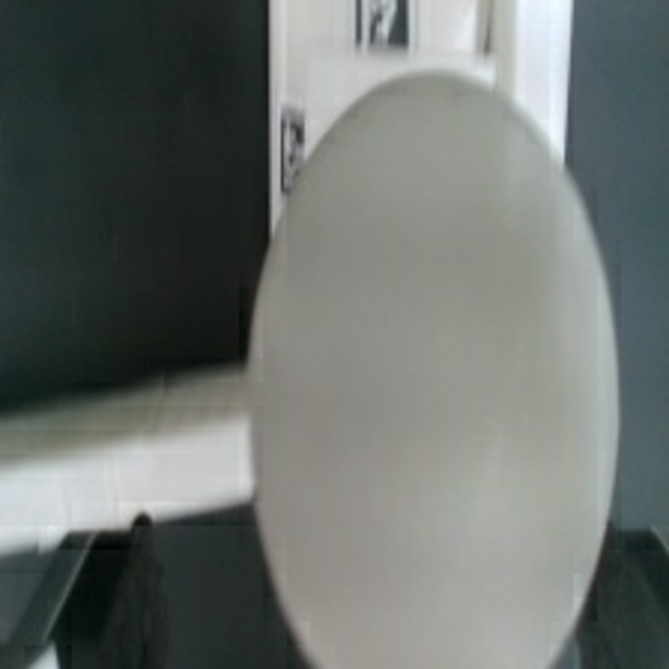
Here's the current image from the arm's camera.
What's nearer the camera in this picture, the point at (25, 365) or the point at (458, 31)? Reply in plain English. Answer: Of the point at (25, 365) and the point at (458, 31), nearest the camera position is the point at (458, 31).
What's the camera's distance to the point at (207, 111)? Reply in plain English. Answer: Along the camera's viewing axis, the point at (207, 111) is 20.0 cm out.
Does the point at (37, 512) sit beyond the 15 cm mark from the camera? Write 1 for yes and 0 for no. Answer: 1
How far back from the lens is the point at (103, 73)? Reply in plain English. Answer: The distance from the camera to the point at (103, 73) is 19.4 cm.
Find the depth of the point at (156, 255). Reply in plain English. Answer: The point at (156, 255) is at a depth of 21.3 cm.
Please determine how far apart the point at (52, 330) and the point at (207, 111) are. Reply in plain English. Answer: The distance of the point at (52, 330) from the point at (207, 111) is about 9.4 cm.
